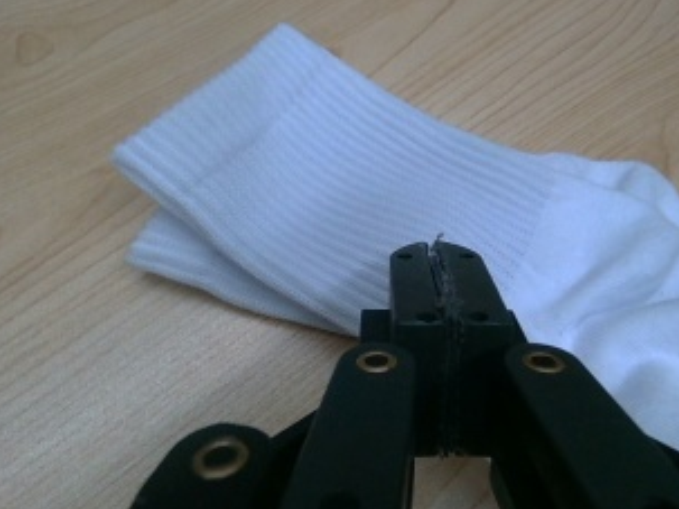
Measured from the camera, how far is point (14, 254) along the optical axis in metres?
0.135

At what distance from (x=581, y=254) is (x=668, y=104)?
0.332ft

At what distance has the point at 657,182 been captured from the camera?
137 millimetres

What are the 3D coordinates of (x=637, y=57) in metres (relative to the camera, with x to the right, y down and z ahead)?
(0.115, -0.076, 0.176)

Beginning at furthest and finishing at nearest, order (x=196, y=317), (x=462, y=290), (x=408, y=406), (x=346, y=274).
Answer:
(x=196, y=317), (x=346, y=274), (x=462, y=290), (x=408, y=406)

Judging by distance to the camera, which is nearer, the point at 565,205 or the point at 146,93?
the point at 565,205

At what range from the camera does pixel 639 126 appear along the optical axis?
0.161 meters

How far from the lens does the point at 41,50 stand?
0.548 feet

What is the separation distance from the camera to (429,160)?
0.422 ft

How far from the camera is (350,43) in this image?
17.4 centimetres

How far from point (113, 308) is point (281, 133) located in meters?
0.062

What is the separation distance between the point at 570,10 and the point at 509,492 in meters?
0.191

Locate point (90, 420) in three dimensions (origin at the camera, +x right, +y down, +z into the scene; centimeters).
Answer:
(-5.7, 3.8, 11.6)

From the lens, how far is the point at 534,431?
5.9cm

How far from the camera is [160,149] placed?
0.111m

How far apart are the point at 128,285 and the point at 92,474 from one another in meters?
0.045

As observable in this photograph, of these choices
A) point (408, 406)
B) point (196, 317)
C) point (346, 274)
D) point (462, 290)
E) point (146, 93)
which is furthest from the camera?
point (146, 93)

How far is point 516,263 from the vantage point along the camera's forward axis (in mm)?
109

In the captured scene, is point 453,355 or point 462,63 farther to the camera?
point 462,63

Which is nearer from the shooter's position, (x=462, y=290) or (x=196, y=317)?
(x=462, y=290)

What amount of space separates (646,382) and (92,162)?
0.152 meters

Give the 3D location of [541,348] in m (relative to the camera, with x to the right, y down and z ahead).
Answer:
(0.031, 0.014, 0.071)

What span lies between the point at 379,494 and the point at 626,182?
0.123m
